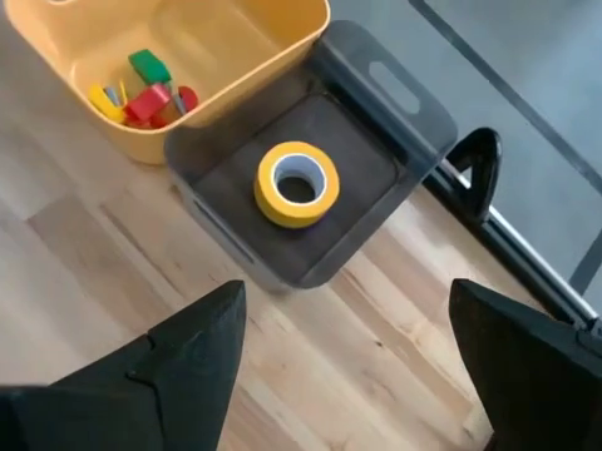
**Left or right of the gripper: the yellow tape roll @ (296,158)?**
Left

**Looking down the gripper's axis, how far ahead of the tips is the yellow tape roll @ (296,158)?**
210 mm

